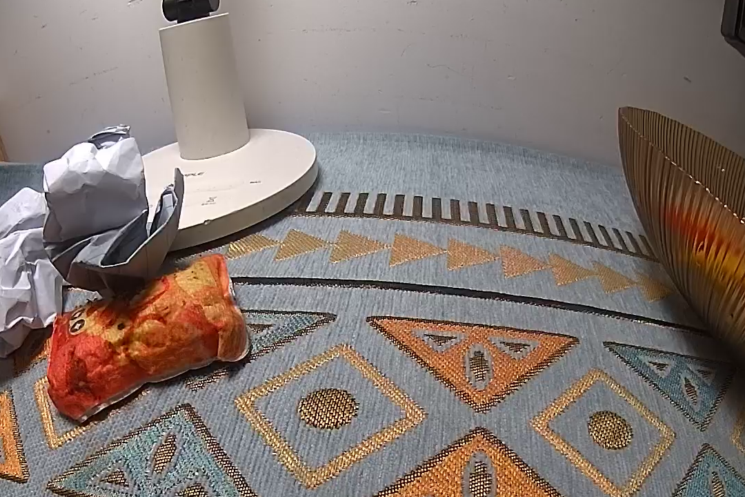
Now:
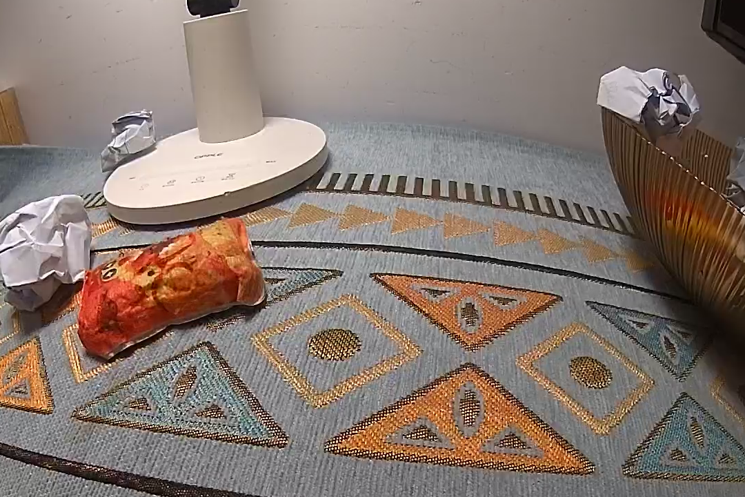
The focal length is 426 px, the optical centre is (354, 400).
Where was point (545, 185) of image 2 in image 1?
[553, 201]
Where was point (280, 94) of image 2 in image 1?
[266, 104]
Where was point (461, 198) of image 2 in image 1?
[465, 220]
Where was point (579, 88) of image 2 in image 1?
[587, 94]
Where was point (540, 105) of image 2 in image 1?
[543, 112]
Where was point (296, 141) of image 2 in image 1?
[284, 158]
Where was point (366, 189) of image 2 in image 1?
[360, 211]
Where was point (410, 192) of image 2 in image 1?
[408, 215]
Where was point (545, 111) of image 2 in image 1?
[549, 117]
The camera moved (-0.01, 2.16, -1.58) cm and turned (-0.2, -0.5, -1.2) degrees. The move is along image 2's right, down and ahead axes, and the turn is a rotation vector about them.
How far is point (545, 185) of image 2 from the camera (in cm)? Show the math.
In image 1: (553, 201)
Lens distortion: too large to triangulate
Depth by eye ≈ 22.9 cm
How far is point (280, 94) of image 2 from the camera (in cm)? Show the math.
In image 1: (266, 104)
Lens distortion: too large to triangulate
Depth by eye ≈ 28.3 cm
